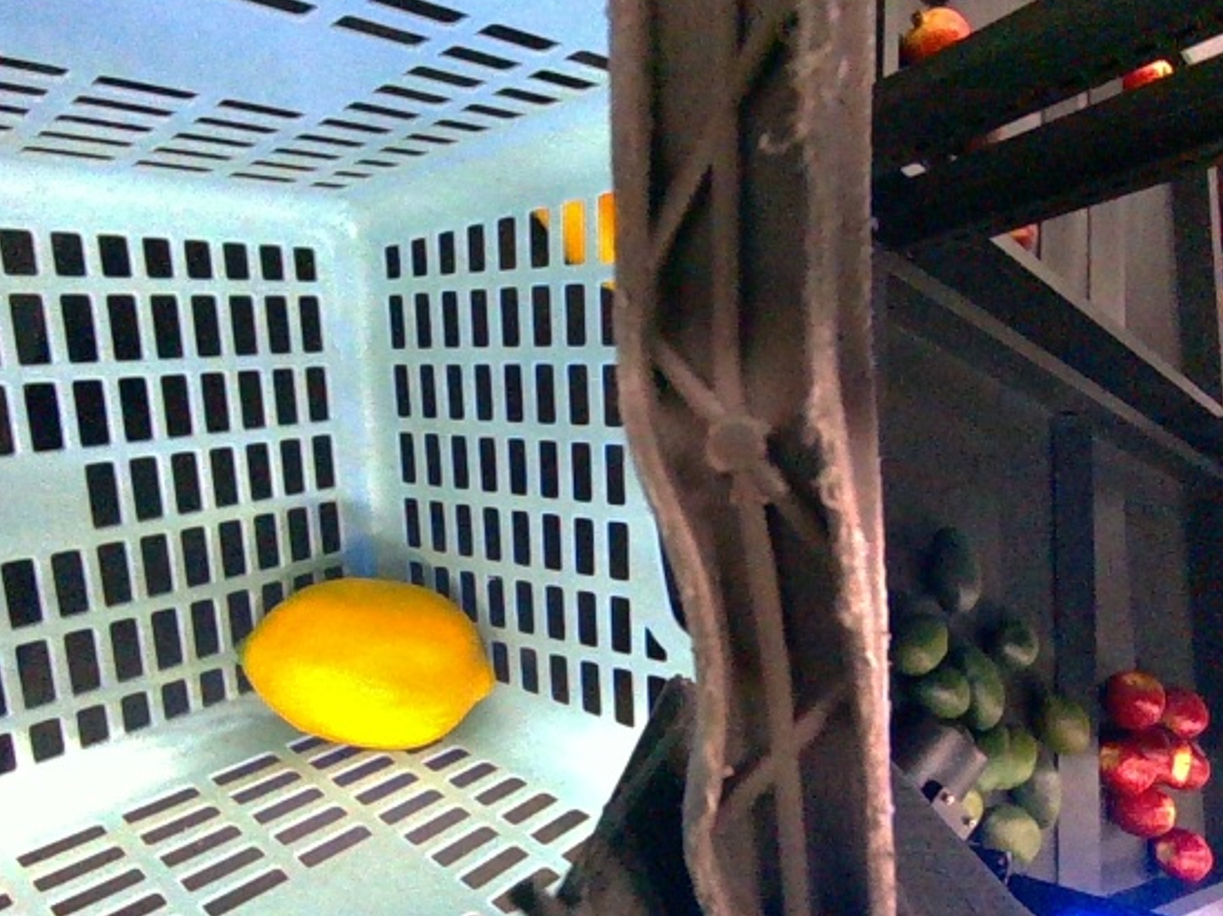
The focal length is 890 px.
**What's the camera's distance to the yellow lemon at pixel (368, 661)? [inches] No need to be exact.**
about 12 inches

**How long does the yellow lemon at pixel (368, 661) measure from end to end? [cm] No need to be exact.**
about 9 centimeters

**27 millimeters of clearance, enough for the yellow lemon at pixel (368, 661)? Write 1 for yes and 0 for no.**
0

